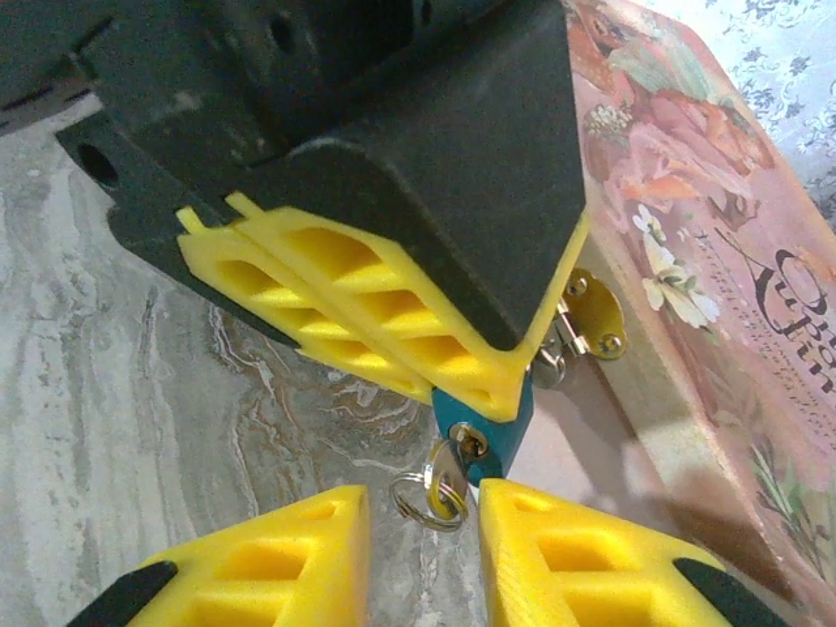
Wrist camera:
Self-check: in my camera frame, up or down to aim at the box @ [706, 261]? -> up
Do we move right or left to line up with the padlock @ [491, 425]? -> right
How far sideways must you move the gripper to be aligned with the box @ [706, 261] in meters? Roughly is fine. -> right by 0.08
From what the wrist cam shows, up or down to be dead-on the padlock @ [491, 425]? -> up
